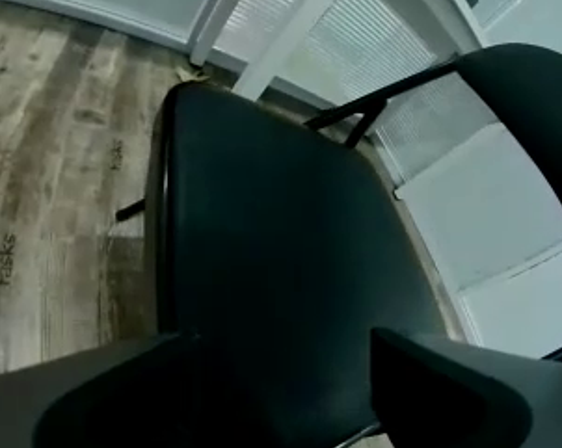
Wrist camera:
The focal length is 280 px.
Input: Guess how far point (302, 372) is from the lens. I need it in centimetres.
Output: 19.5 centimetres
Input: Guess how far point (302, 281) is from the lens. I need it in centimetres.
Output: 23.9 centimetres
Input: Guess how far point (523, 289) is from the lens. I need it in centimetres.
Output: 105.5 centimetres
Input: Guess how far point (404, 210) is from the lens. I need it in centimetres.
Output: 149.2 centimetres
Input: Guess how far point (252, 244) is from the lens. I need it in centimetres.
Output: 22.6 centimetres
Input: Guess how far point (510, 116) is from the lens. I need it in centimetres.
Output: 31.9 centimetres
